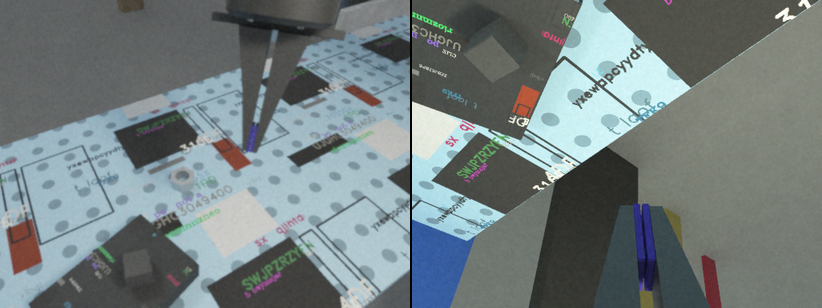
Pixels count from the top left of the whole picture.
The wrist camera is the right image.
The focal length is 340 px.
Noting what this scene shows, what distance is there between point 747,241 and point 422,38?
2429 millimetres

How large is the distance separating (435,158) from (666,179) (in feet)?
5.00

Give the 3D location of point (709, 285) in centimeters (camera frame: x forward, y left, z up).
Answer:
(239.2, -64.3, -91.6)

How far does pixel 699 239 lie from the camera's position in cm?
237.1

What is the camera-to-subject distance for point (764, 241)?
2351 mm

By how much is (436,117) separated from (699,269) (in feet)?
8.72

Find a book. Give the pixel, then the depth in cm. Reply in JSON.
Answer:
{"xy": [462, 81], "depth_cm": 32.5}

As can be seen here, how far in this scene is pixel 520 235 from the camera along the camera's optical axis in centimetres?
245.4

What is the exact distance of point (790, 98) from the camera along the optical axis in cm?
143.5

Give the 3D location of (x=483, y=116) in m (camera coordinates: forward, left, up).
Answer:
(0.358, 0.139, 0.039)

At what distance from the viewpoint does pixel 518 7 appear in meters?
0.27

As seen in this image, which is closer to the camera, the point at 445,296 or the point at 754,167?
the point at 445,296

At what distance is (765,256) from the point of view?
8.234ft

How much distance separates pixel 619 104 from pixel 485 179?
9.51 inches

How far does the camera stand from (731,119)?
154.0 centimetres

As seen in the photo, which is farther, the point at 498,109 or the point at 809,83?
the point at 809,83

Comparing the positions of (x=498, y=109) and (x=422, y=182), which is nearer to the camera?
(x=498, y=109)

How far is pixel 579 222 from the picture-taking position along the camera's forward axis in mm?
1341

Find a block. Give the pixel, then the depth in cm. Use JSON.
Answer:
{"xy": [496, 50], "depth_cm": 26.1}
